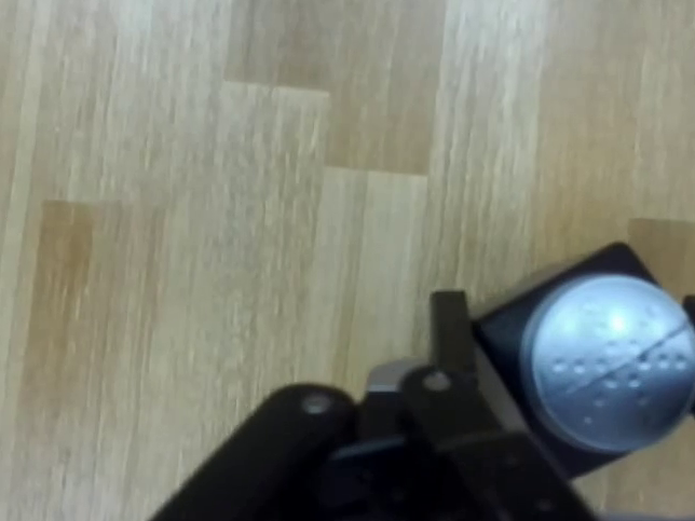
1. What's the straight distance from the surface at 490,140 over to the surface at 549,117 (m)?
0.017 m.
2. Depth estimate for the surface at 410,225, please. (Unit: m)
0.203 m.
3. What depth does the camera see the surface at 490,140 at (m)?
0.203 m.
4. The surface at 46,417 is how far from the surface at 148,279 (m)?
0.040 m.
5. Distance, the surface at 621,187 to the surface at 41,57 (m)?
0.149 m.
